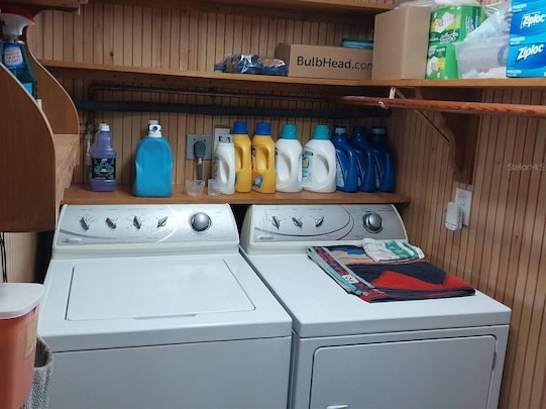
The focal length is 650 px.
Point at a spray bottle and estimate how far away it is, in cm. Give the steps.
Pixel: (17, 45)
Edges: (10, 5), (34, 98)
Span in the image = √((34 - 10)² + (98 - 5)²) = 96 px
Physical span ≈ 24.2 cm
Distance = focal length · physical span / span in the image = 650 · 24.2 / 96 = 163.9 cm
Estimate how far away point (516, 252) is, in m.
2.221
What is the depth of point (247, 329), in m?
2.031
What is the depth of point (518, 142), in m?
2.217
